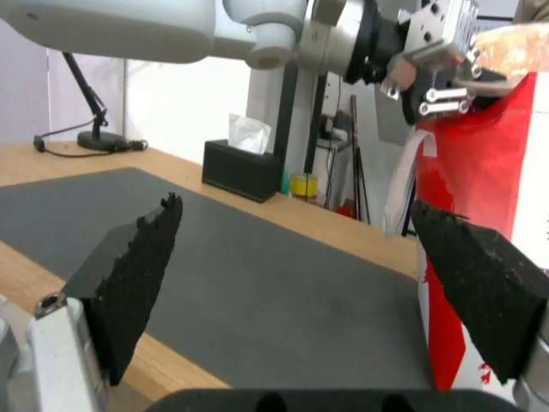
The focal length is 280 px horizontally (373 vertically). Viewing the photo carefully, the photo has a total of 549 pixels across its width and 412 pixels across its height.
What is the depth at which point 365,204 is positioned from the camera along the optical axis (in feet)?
10.25

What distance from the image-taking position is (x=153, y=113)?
43.42 inches

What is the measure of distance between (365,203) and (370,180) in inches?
7.94

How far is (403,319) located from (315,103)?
4.055ft

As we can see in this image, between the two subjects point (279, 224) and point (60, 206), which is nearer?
point (60, 206)

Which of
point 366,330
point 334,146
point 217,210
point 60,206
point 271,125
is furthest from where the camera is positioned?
point 334,146

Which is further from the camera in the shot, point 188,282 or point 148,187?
point 148,187

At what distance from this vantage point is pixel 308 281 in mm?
501

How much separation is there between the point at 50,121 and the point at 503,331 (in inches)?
64.79

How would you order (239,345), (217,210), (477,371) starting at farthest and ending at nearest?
(217,210) > (239,345) > (477,371)

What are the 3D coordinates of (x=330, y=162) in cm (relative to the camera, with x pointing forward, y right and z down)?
(219.0, 43.1, -25.5)

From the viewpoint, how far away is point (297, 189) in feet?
3.89

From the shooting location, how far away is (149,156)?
969 mm

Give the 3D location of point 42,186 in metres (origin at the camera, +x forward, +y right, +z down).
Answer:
(0.601, -0.505, -0.032)

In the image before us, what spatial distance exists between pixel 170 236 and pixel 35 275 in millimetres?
404

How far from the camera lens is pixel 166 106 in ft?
3.52

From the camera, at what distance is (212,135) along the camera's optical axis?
3.307ft

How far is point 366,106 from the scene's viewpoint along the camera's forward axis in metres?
2.94

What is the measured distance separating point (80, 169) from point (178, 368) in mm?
617

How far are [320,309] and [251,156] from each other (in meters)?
0.43

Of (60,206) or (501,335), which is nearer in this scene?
(501,335)

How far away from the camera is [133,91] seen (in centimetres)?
113.1

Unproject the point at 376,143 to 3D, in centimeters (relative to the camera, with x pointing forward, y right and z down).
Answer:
(296.8, 108.3, -49.8)
